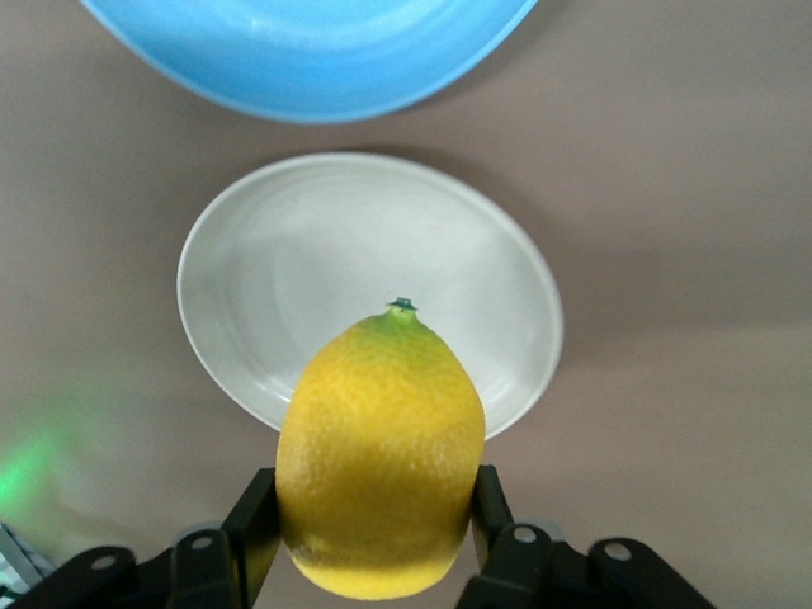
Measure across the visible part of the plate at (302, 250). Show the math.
Actual span ≈ 18.1 cm
Opposite edges: (177, 286), (559, 299)
Apparent span = √((559 − 177)² + (299 − 286)²) = 382 px
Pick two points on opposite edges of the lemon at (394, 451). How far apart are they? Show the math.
Actual span ≈ 5.5 cm
Opposite edges: (281, 428), (476, 468)
Apparent span = √((476 − 281)² + (468 − 428)²) = 199 px
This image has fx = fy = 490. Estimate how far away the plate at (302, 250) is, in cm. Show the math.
Distance from the camera = focal length × actual span ÷ apparent span = 490 × 18.1 ÷ 382 = 23.2 cm
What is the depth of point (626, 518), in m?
0.35
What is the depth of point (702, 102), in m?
0.19
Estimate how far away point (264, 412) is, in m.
0.29
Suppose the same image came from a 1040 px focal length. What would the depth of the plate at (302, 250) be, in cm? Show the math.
Distance from the camera = focal length × actual span ÷ apparent span = 1040 × 18.1 ÷ 382 = 49.3 cm
